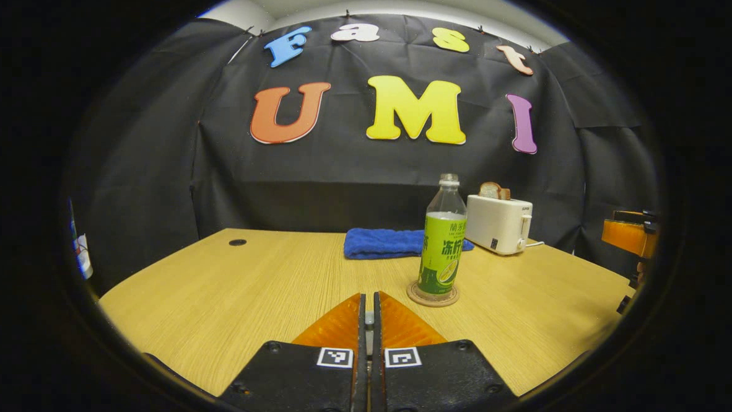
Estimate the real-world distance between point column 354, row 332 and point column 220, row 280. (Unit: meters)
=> 0.323 m
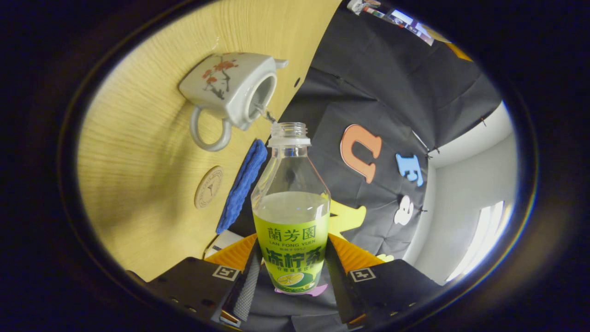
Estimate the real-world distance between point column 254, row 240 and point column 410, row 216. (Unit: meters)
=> 1.312 m
